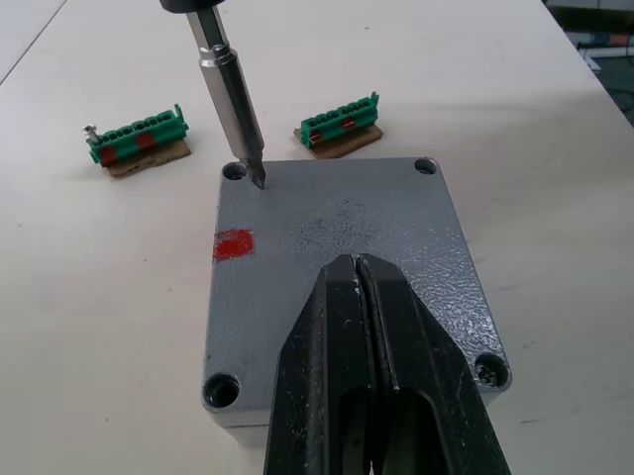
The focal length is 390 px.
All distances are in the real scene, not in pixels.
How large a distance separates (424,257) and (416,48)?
0.203m

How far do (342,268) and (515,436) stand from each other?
8.7cm

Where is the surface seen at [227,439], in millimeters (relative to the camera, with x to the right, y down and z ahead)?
(-28, 62, 118)

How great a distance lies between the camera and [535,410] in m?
0.127

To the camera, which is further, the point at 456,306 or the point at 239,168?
the point at 239,168

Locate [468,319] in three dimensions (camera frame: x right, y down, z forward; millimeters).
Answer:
(38, 21, 98)

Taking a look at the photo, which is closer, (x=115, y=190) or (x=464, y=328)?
(x=464, y=328)

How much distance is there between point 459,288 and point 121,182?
162 millimetres

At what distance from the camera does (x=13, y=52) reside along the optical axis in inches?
9.77

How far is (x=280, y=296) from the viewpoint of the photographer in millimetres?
101

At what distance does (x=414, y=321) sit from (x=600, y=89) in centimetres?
26.5

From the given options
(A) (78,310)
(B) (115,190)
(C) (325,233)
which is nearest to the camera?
(C) (325,233)

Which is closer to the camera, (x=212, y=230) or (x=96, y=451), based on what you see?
(x=96, y=451)

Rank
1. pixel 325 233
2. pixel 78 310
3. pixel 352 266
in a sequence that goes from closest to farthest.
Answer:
pixel 352 266 < pixel 325 233 < pixel 78 310

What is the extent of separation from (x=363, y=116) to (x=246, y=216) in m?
0.114

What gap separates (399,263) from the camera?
0.357 ft

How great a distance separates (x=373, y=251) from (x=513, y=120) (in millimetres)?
164

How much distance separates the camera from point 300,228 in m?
0.114

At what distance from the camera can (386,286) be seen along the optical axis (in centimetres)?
7.5

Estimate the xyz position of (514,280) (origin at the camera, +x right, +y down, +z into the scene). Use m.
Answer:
(0.079, 0.017, 0.156)

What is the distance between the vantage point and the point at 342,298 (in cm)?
7.4

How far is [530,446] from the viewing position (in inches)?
4.73

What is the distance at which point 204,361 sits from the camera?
91 millimetres
